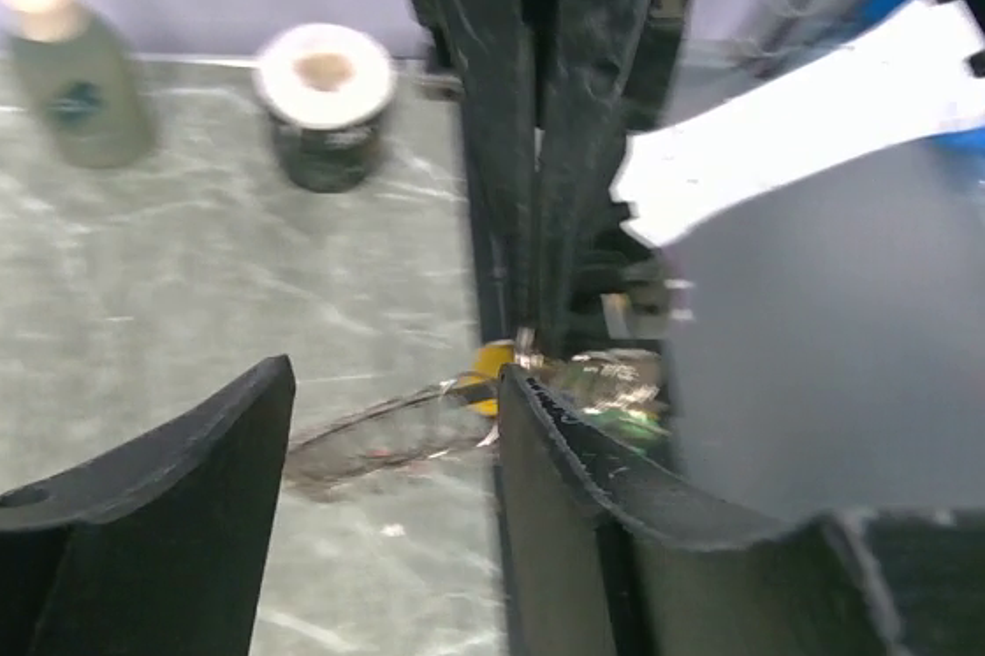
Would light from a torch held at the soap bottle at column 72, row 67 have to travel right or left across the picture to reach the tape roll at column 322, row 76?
right
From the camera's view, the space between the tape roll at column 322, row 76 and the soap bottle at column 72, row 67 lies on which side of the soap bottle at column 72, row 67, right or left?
right
